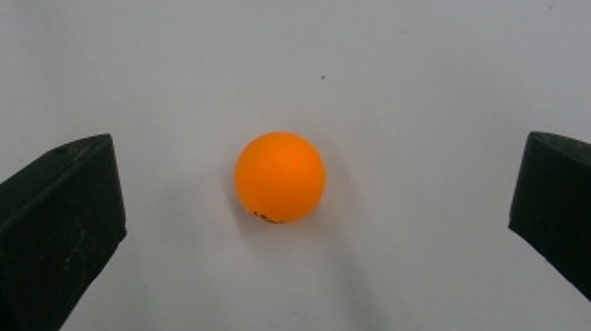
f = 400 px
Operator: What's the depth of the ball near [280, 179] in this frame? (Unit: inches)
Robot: approx. 6.2 in
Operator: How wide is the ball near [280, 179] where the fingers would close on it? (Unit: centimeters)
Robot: approx. 3.9 cm
